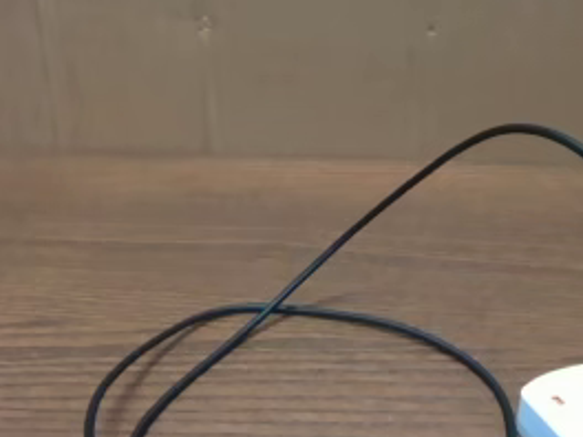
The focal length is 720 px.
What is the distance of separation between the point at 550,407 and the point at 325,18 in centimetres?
37.1

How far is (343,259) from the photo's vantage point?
489 mm

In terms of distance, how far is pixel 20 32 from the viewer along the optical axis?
63.3cm

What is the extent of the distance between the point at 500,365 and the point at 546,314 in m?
0.06

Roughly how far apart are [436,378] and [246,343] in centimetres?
10.8

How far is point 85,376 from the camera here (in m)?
0.39

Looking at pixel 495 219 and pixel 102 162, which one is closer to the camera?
pixel 495 219

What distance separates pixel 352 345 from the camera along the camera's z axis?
1.333 ft

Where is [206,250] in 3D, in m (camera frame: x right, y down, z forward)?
(-0.058, 0.022, 0.504)

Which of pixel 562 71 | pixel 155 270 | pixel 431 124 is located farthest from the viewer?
pixel 431 124

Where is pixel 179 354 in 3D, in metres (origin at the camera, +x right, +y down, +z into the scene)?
(-0.062, 0.075, 0.407)

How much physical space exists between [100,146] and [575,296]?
0.44 m

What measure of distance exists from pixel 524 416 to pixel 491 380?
3.9 cm

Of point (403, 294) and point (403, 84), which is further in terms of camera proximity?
point (403, 84)

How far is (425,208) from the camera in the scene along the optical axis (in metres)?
0.55

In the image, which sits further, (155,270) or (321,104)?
(321,104)

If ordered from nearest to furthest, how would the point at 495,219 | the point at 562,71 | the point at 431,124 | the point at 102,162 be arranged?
the point at 495,219 < the point at 562,71 < the point at 431,124 < the point at 102,162

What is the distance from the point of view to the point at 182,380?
0.38 metres

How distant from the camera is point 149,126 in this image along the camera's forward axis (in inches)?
25.78

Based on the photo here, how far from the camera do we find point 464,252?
488mm

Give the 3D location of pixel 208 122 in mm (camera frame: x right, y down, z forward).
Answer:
(-73, -87, 642)

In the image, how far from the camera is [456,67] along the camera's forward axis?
1.914ft

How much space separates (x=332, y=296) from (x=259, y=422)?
0.370 ft
